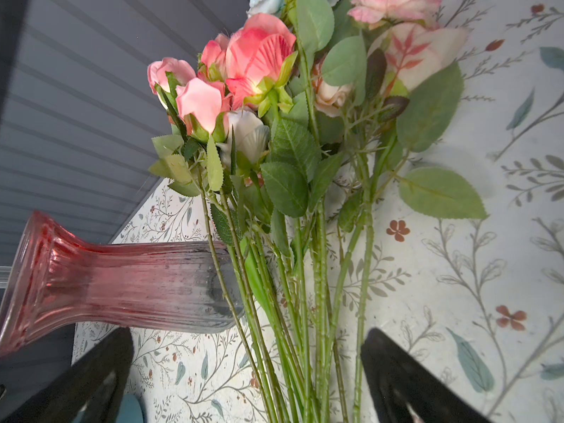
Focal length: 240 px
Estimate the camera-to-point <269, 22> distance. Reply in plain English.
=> Somewhere near 20.1 cm.
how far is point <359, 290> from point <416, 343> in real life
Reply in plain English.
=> Around 5.1 cm, point to point.
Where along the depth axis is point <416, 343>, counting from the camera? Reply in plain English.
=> It's roughly 19.5 cm from the lens.
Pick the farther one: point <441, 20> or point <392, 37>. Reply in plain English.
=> The more distant is point <441, 20>.
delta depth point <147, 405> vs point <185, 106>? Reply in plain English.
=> 15.2 cm farther.
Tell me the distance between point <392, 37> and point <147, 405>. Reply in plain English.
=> Just about 55.3 cm.
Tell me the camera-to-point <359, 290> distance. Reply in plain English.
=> Point <359, 290> sits about 22.6 cm away.
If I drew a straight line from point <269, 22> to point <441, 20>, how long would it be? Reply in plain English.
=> The distance is about 15.6 cm.
